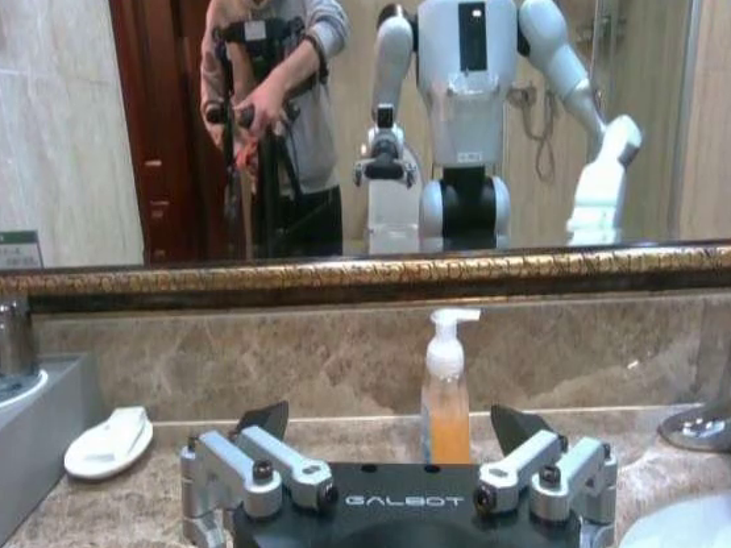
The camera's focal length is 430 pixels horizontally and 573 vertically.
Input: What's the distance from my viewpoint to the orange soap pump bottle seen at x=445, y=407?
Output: approximately 0.386 meters
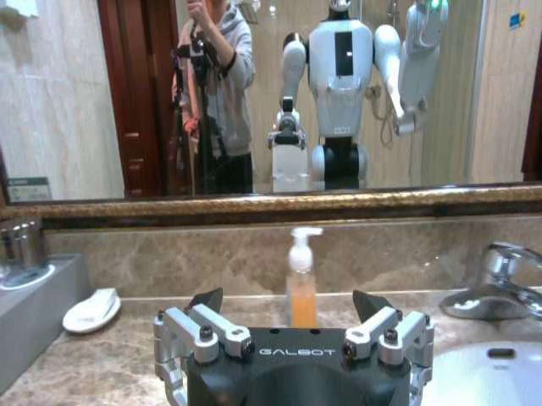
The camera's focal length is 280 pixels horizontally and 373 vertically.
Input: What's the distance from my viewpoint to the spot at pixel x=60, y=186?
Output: approximately 0.725 meters
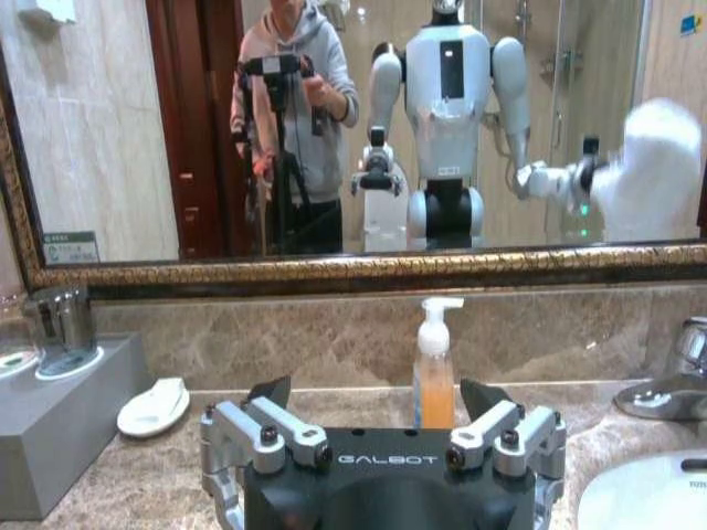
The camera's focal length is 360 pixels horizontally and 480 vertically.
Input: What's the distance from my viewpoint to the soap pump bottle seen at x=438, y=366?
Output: approximately 0.388 meters
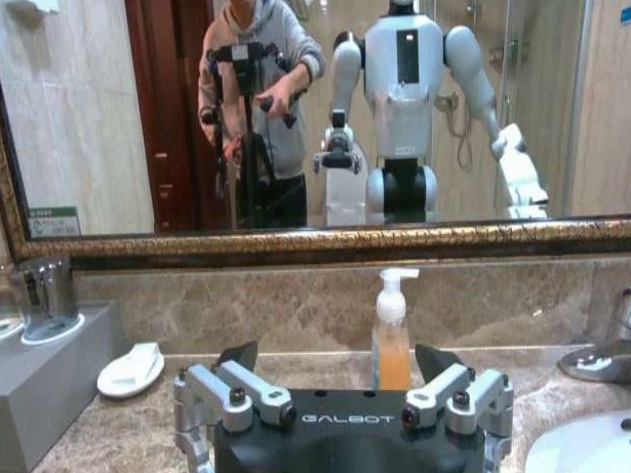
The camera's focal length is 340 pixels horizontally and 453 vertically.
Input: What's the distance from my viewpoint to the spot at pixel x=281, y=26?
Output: approximately 1.202 meters
